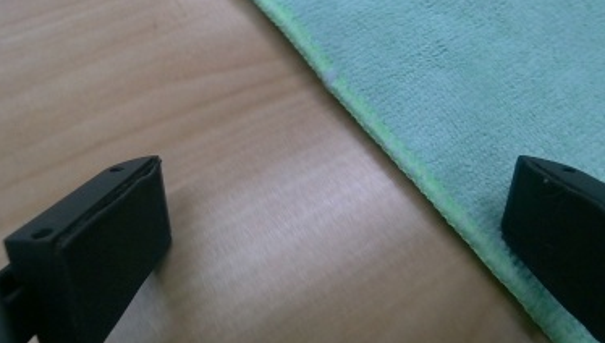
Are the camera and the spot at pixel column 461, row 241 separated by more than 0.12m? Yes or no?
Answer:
No.
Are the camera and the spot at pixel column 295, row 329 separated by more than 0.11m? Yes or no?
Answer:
No.
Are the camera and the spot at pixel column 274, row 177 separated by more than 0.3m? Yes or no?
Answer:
No.
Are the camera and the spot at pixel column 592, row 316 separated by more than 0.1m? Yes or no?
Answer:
No.
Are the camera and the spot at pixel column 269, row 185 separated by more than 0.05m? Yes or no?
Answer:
Yes.
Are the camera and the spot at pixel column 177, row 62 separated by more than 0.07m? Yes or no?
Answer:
Yes.
